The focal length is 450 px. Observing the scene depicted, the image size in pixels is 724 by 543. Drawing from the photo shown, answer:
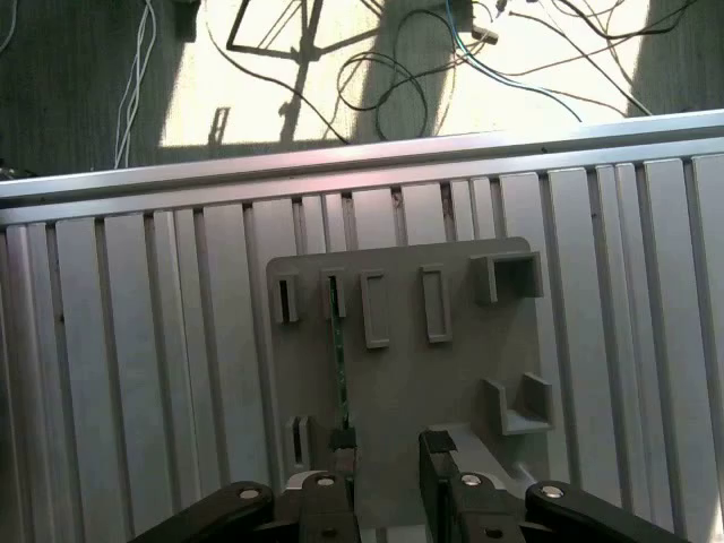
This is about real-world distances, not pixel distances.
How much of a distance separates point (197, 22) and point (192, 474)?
123.2 centimetres

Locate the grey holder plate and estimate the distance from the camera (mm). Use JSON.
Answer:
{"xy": [453, 373], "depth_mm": 348}

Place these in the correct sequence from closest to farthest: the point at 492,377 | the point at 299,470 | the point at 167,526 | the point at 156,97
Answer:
the point at 167,526
the point at 299,470
the point at 492,377
the point at 156,97

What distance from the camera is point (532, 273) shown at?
1.038ft

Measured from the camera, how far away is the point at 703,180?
36.0cm

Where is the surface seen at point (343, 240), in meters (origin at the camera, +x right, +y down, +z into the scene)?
(-0.013, -0.030, 0.356)

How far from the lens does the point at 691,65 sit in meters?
1.204

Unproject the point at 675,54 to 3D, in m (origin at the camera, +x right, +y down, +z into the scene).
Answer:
(0.858, -0.607, 1.204)

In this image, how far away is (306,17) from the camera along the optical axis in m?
1.197

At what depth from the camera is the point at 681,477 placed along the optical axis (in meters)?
0.354

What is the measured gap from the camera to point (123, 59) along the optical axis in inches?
47.15

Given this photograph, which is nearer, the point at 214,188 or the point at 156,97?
the point at 214,188

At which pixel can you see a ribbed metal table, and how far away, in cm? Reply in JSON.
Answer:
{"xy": [136, 373], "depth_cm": 35.2}

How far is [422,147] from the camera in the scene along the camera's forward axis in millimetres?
357

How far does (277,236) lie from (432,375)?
0.163m

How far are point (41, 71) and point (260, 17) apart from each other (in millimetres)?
614

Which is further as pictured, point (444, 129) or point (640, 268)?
point (444, 129)

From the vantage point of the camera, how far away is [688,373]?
1.167 feet

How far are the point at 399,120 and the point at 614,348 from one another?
0.971m
